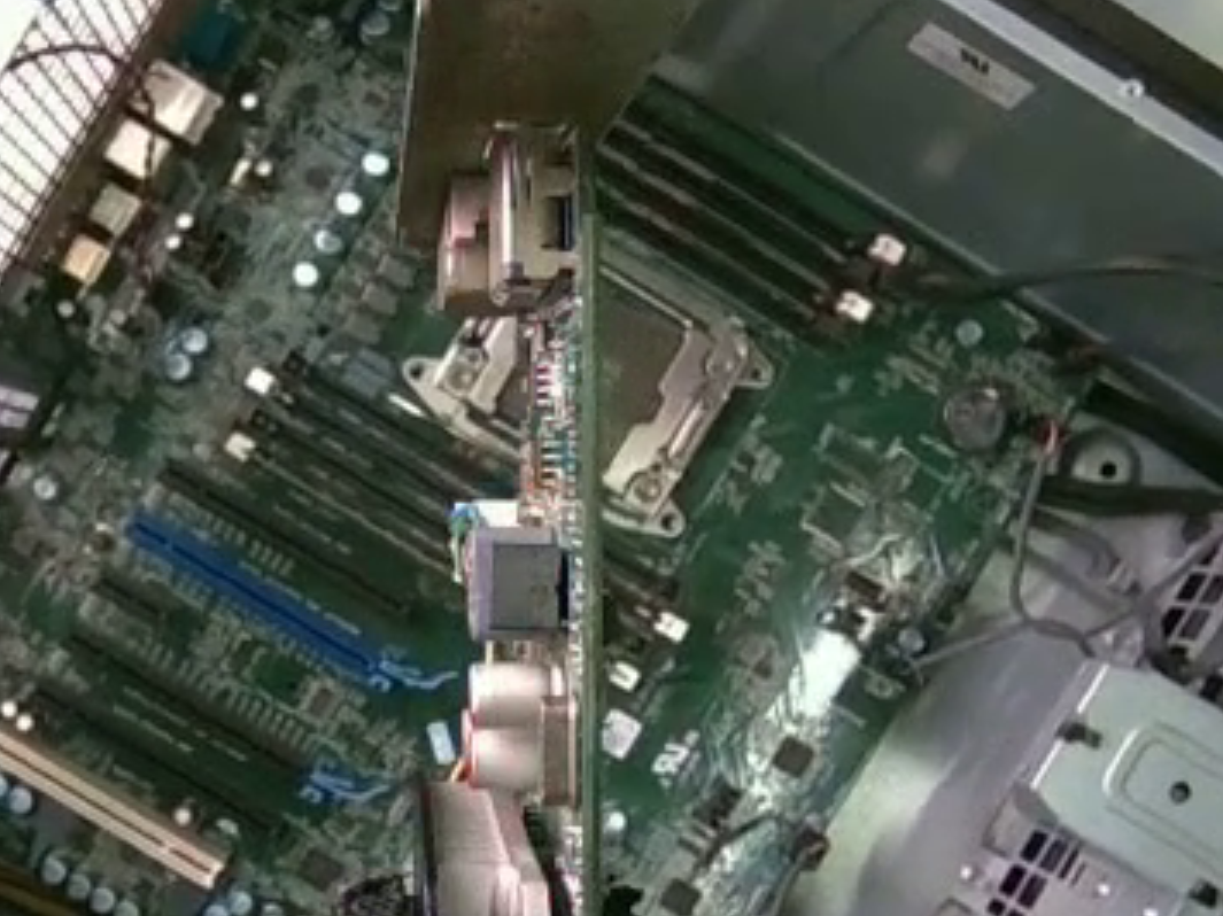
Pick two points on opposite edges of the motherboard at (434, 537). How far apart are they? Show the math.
True size: about 30.5 cm
Edges: (4, 293), (851, 775)
Size in pixels = sqrt((851 - 4)^2 + (775 - 293)^2) = 975 px
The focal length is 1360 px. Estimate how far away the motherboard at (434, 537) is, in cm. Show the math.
Distance = focal length * true size / size in pixels = 1360 * 30.5 / 975 = 42.5 cm
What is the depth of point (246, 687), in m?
0.43
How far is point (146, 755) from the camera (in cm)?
42.6
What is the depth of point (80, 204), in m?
0.41
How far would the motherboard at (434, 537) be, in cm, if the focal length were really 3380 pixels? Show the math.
Distance = focal length * true size / size in pixels = 3380 * 30.5 / 975 = 105.7 cm
